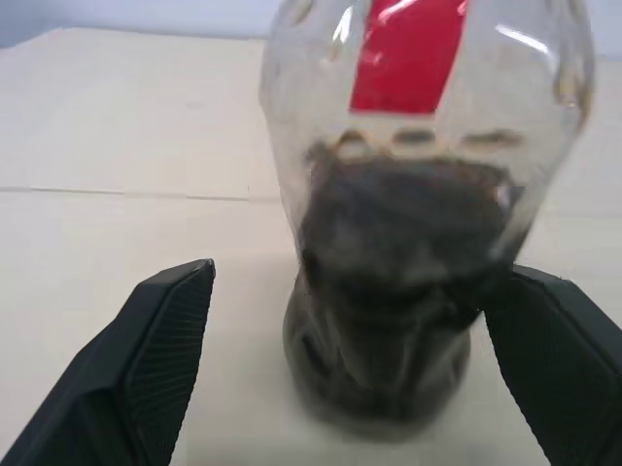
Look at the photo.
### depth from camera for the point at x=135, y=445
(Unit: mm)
roughly 61 millimeters

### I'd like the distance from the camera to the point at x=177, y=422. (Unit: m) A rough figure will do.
roughly 0.07 meters

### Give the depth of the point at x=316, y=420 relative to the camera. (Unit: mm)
roughly 108 millimeters

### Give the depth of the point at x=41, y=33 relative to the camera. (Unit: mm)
roughly 503 millimeters

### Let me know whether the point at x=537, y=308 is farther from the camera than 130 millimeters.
no

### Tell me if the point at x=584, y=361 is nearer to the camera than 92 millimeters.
yes

